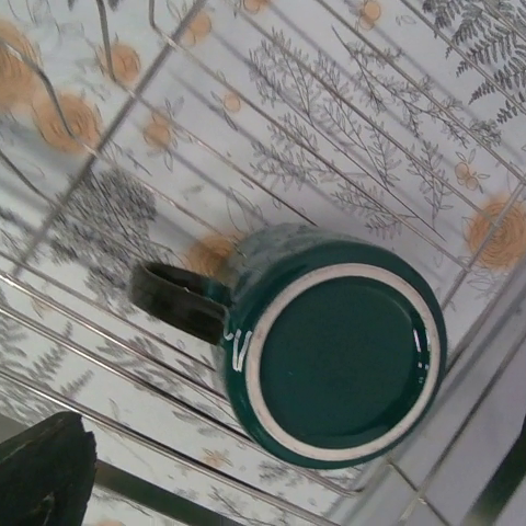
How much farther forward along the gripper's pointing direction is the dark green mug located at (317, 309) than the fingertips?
That'd be 6.3 cm.
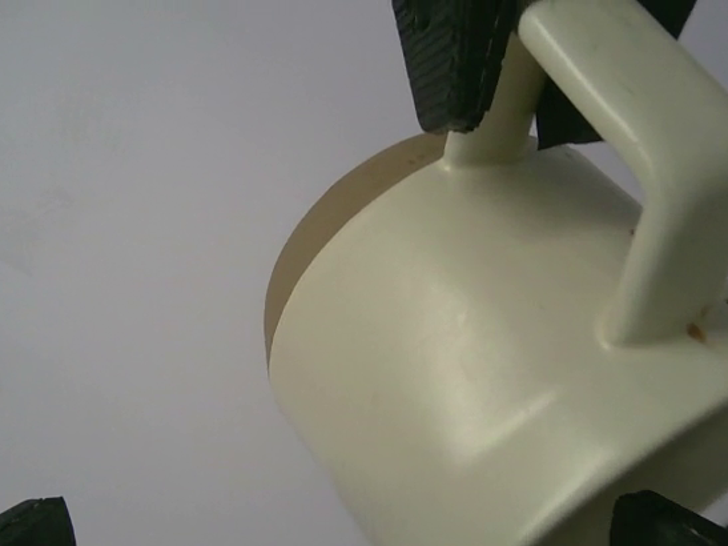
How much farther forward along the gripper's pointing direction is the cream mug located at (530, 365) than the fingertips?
That'd be 0.8 cm.
